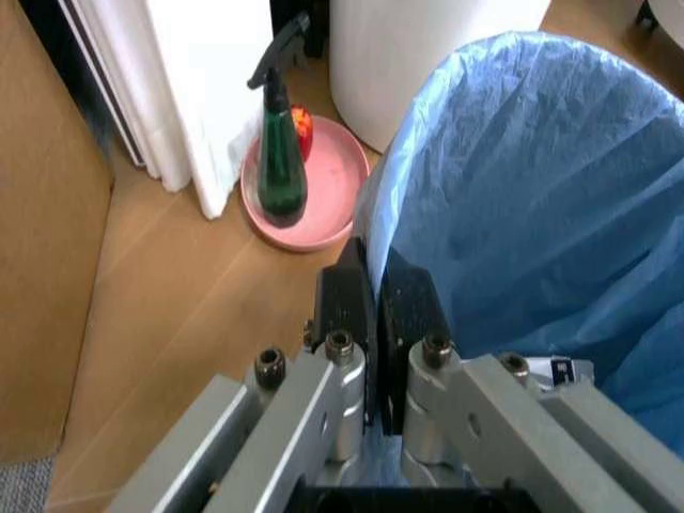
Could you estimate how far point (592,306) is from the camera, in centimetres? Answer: Approximately 22.7 centimetres.
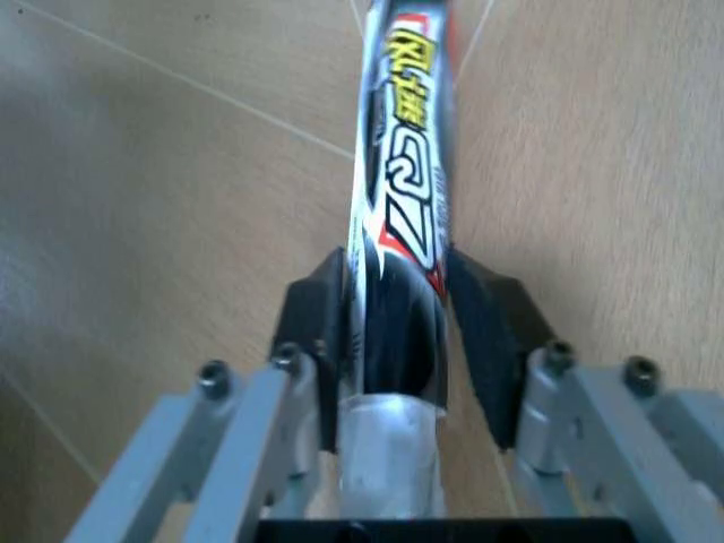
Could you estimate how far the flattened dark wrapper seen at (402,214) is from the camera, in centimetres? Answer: Approximately 12.1 centimetres.
